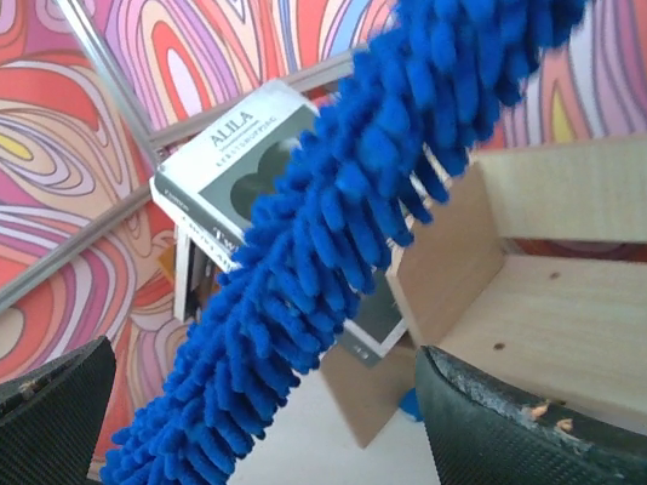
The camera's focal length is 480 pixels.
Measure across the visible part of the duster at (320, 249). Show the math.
True size ~ 6.6 cm
Edge pixels: (256, 201), (372, 289)
Size in pixels = sqrt((372 - 256)**2 + (289 - 201)**2) = 146 px
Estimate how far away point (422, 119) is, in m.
0.163
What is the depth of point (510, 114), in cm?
65.5
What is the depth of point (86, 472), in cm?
12.8
